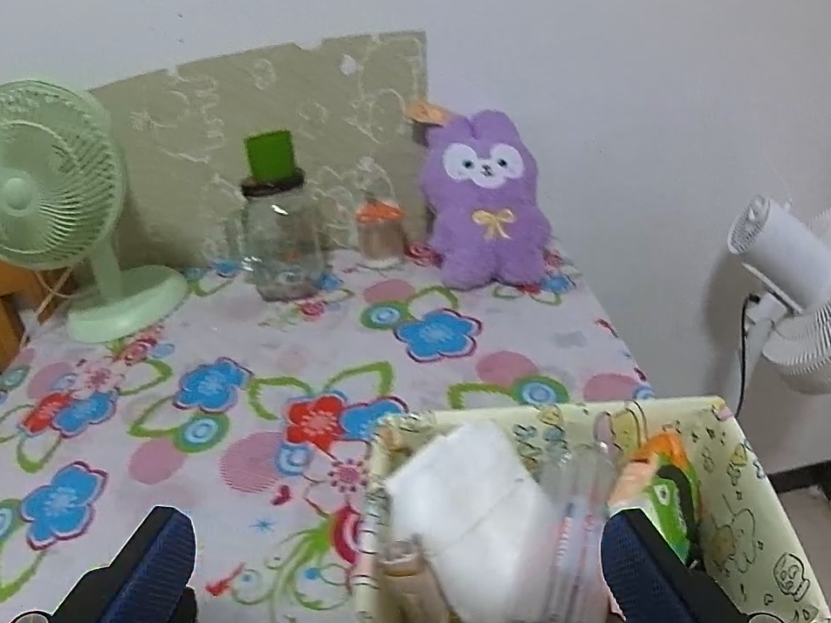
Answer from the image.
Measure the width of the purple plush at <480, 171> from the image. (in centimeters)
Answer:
11.8
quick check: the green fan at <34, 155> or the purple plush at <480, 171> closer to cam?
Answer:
green fan
